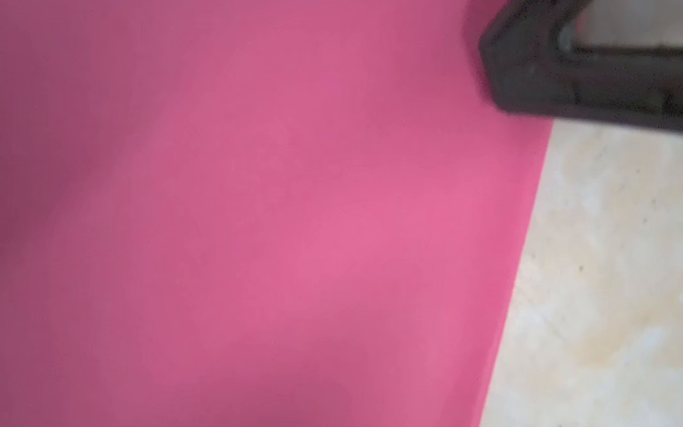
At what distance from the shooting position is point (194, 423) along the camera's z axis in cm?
8.5

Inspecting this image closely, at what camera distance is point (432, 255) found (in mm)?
91

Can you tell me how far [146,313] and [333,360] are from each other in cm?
3.6

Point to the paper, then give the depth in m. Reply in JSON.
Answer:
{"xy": [176, 220], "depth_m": 0.085}

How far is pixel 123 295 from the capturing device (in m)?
0.084

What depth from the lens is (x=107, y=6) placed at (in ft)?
0.271

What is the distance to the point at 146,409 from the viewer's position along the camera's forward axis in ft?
0.273

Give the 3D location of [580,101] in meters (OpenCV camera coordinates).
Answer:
(0.044, -0.019, 0.077)

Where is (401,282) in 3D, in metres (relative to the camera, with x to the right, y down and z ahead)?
(0.013, 0.014, 0.091)

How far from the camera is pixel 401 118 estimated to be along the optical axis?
9.0 centimetres

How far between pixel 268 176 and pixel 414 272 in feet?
0.114

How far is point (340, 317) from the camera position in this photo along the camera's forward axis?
8.9cm

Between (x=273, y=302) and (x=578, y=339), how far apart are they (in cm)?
7.2

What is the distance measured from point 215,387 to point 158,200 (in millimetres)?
35

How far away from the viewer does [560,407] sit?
0.316 ft
